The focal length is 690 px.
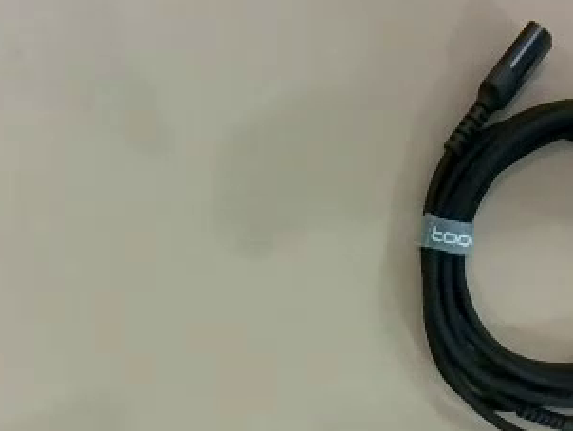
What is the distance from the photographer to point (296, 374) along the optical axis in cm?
24.2

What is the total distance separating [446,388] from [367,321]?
4.2 centimetres

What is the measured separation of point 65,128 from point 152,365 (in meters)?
0.09

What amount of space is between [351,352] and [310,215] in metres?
0.05

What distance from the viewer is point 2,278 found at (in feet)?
0.74

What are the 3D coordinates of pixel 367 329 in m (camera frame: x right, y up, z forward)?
(0.029, -0.041, 0.245)

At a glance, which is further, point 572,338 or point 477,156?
point 572,338

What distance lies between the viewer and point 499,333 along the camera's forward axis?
0.828ft

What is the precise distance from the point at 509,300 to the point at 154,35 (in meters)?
0.16

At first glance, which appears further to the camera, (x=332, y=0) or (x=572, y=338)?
(x=572, y=338)

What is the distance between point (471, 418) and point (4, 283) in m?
0.18

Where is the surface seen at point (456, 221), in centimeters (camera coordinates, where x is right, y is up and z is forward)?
(5.7, -0.1, 22.6)

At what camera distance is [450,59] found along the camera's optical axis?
0.24m

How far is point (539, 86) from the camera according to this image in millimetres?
250

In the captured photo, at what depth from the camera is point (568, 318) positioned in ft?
0.84

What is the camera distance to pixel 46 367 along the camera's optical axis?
0.23 meters

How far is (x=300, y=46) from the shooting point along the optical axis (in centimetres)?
23.6

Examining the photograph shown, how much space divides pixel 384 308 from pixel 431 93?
3.14 inches

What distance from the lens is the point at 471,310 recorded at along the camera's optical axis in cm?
23.4

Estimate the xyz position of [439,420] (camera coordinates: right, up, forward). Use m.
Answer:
(0.060, -0.077, 0.251)
